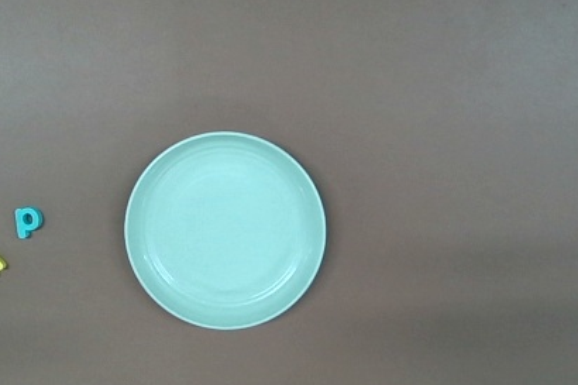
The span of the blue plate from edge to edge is 7.7 inches.
